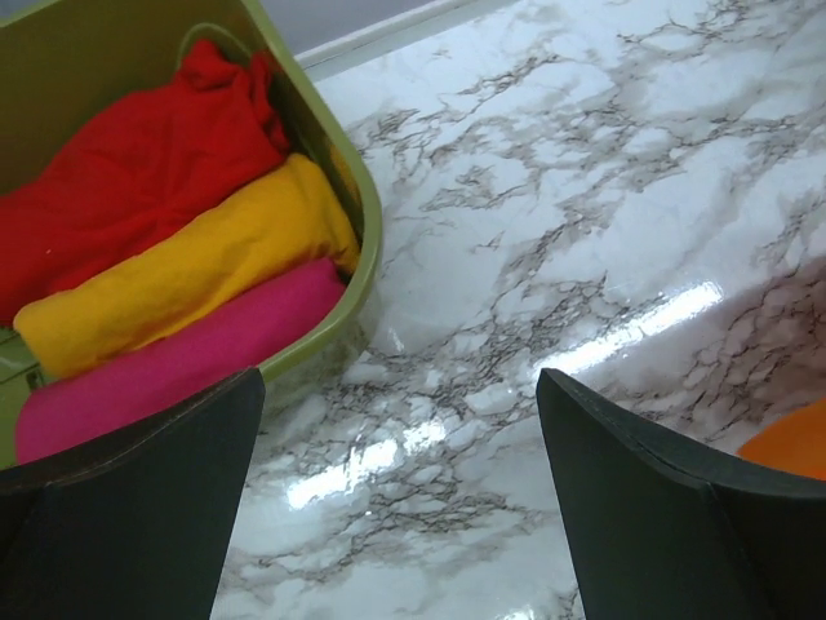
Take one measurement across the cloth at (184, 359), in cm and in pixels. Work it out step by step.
Real size ≈ 23.4 cm
Opposite edges: (15, 440), (342, 285)
Apparent size = √((342 − 15)² + (440 − 285)²) = 362 px
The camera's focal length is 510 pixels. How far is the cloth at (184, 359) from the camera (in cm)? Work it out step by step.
Depth = focal length × real size ÷ apparent size = 510 × 23.4 ÷ 362 = 33.0 cm
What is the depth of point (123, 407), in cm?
32.1
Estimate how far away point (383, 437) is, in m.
0.390
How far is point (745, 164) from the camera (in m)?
0.432
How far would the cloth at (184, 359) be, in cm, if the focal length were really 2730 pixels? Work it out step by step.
Depth = focal length × real size ÷ apparent size = 2730 × 23.4 ÷ 362 = 176.5 cm
